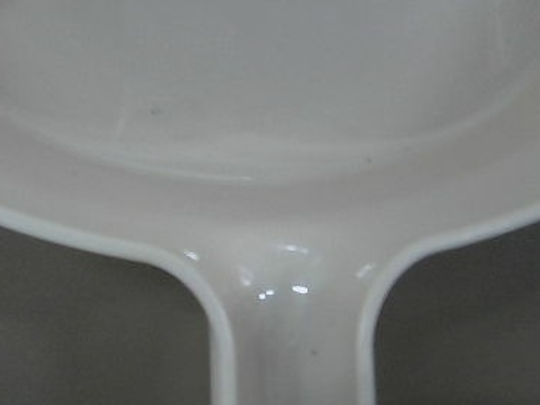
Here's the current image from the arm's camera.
Operator: depth of point (205, 33) relative to point (114, 212), how much more
Robot: 0.035 m
Operator: What distance separates point (423, 149) from the camera?
Robot: 0.182 m
Operator: Point (340, 58) to point (187, 64), how far?
Robot: 0.041 m
Operator: Give me the depth of point (340, 58).
Robot: 0.187 m
Operator: Estimate depth: point (58, 175).
Robot: 0.156 m
Operator: please estimate depth for point (187, 64)
Robot: 0.180 m
Operator: Let me know the depth of point (465, 364).
Robot: 0.193 m
Operator: Please determine how far apart point (58, 175) and point (465, 364) are.
Robot: 0.122 m
